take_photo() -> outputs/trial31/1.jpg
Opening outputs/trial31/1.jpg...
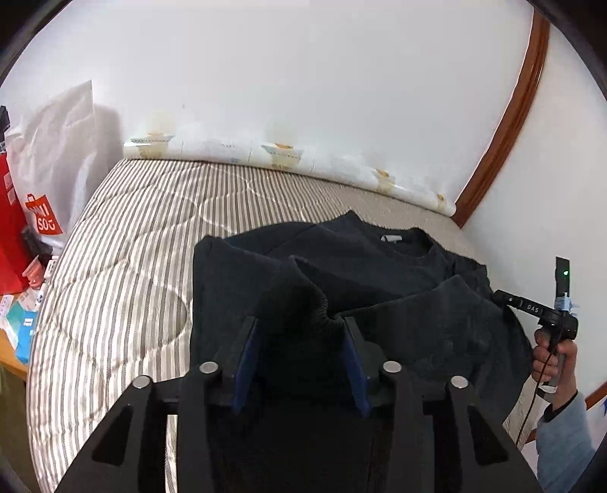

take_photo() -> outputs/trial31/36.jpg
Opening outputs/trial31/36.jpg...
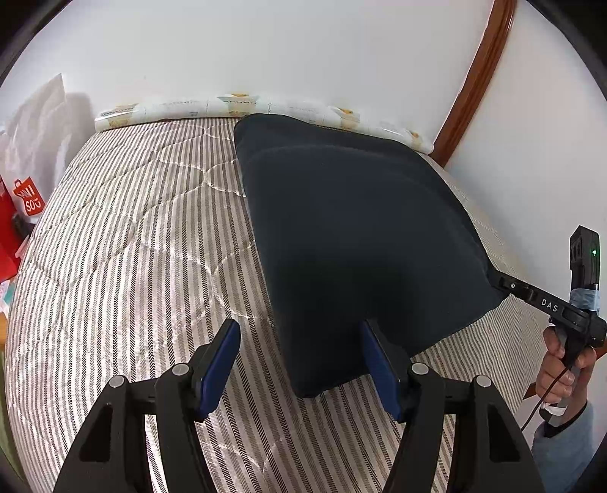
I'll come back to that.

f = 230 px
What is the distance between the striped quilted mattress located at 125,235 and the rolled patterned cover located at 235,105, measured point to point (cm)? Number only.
32.6
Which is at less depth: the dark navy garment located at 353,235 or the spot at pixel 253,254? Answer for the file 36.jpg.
dark navy garment located at 353,235
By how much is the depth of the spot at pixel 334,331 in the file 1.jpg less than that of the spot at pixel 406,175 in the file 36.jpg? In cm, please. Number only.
11.9
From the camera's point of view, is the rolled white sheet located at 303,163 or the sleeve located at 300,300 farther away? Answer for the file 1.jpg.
rolled white sheet
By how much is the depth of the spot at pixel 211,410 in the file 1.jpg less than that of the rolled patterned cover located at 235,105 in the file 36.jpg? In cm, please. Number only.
29.5
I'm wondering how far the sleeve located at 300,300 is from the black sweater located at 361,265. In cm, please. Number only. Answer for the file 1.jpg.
16.8
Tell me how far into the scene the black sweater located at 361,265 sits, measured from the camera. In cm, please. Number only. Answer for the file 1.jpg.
26.7
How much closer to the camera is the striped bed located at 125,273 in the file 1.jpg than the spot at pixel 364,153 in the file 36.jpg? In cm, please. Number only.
6.2
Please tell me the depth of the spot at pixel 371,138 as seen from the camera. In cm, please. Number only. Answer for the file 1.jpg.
44.2
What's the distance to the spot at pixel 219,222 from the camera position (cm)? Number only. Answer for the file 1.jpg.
26.9
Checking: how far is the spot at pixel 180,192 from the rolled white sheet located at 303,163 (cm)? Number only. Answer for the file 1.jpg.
23.3
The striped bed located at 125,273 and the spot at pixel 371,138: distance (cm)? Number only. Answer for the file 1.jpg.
50.3
